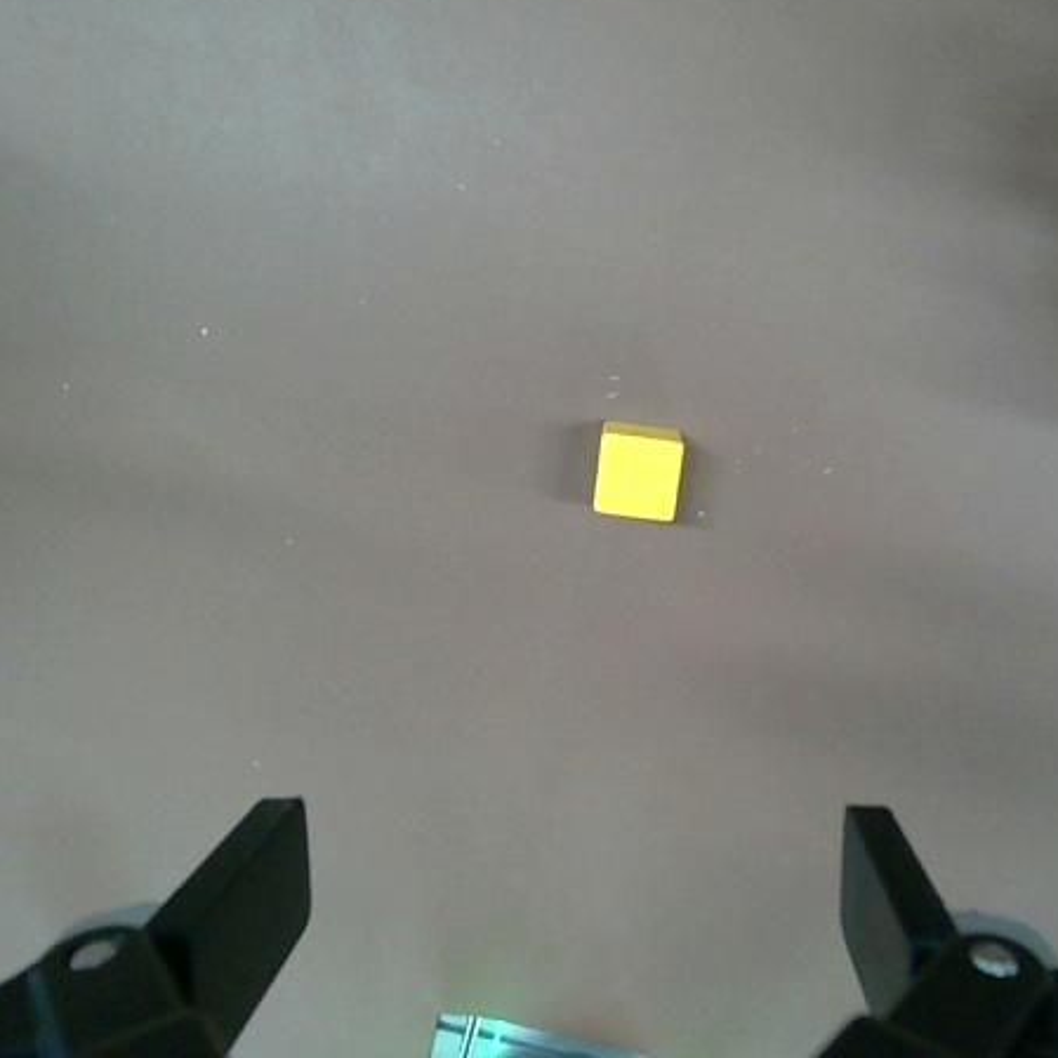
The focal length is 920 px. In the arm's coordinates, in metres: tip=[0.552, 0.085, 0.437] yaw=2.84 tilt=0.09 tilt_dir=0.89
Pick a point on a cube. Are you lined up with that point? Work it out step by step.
Cube: at (639, 472)
Spot straight below the gripper: (641, 467)
Gap right in the image ≈ 0.000 m
Gap up in the image ≈ -0.003 m
Image right, in the arm's axes = (cos(yaw), sin(yaw)) = (cos(2.84), sin(2.84)) = (-0.955, 0.297)
Image up, in the arm's axes = (-sin(yaw), cos(yaw)) = (-0.297, -0.955)
Move = gap right × image right + gap up × image up = 0.000 × (-0.955, 0.297) + (-0.003) × (-0.297, -0.955) = (0.001, 0.003) m
New position = tip + move = (0.552, 0.085) + (0.001, 0.003) = (0.553, 0.088) m
Distance to move = √(0.001² + 0.003²) = 0.003 m
Lined up (within 0.02 m)? 0.003 < 0.02, so yes
